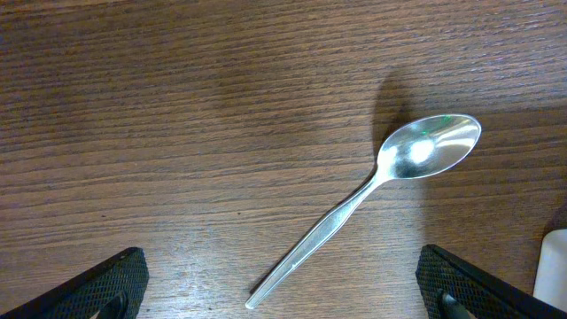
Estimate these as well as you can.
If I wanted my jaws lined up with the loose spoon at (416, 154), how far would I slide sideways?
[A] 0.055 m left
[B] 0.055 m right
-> B
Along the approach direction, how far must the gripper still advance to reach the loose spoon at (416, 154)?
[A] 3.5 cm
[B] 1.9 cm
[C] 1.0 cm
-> A
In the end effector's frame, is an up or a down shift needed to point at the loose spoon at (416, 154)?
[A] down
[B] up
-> B
